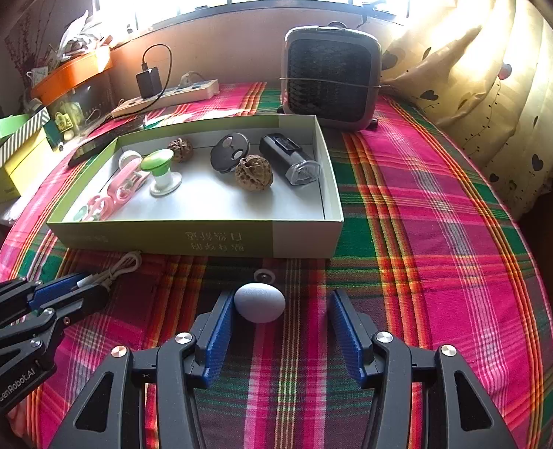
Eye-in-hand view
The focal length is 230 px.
[request] How far from the camera would you say the green box at x=194, y=240 is?
[reply] I'd estimate 12.8 cm.
[request] In the actual world, the green box at x=194, y=240 is how far from pixel x=437, y=127?
[reply] Estimated: 44.4 cm.
[request] Next, the distance between pixel x=313, y=78 and pixel x=135, y=317.
[reply] The distance is about 28.0 cm.
